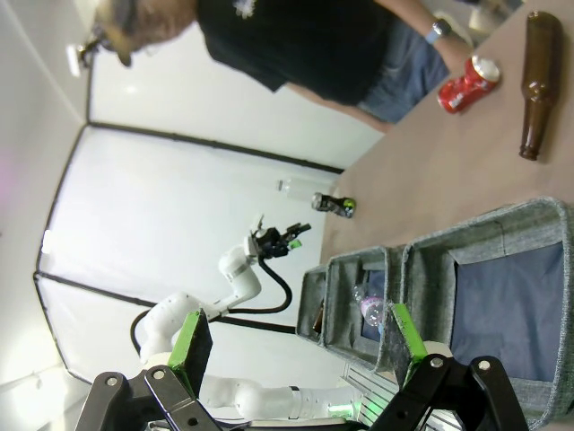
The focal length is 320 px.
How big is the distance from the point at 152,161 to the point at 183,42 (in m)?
0.660

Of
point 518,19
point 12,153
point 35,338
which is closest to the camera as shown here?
point 518,19

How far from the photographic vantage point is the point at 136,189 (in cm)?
156.1

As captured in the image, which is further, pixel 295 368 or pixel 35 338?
pixel 35 338

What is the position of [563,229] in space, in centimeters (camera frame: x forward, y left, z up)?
(21.3, -24.4, -0.6)

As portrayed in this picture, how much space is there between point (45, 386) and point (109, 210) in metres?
1.724

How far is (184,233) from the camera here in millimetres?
1552

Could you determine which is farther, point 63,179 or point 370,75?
point 63,179

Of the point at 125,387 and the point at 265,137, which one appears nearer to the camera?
the point at 125,387

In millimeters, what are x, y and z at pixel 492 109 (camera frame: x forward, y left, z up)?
(420, -323, 176)

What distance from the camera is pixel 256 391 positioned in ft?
3.007

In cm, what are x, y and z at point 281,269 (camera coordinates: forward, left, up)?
(157.3, 3.1, -23.1)

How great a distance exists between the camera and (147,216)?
5.046ft

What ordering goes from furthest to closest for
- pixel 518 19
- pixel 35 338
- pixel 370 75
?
pixel 35 338 → pixel 370 75 → pixel 518 19

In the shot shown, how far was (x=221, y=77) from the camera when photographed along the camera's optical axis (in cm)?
137.3

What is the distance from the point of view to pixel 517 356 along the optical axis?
0.297m

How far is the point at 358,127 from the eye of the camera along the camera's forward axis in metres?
1.534

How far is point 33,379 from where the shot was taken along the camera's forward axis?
179.3 centimetres

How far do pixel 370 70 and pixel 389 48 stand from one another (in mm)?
78

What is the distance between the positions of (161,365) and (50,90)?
229.9 centimetres

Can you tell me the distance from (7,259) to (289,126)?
1897 millimetres

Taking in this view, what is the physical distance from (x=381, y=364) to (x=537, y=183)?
1.163 feet

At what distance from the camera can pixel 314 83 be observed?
0.806 metres
